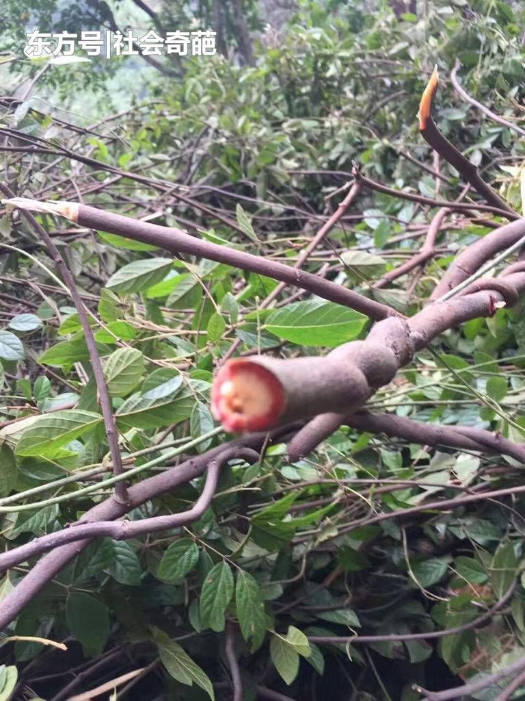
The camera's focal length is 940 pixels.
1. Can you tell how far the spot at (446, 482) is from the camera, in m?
~0.922 metres
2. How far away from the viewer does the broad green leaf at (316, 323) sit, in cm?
~70.3 centimetres
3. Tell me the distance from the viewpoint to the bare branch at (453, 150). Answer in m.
~0.784 metres
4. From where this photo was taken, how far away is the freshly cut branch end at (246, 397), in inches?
~17.4 inches
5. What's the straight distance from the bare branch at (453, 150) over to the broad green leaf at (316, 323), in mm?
~206 millimetres
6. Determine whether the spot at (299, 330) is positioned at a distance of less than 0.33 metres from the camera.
no
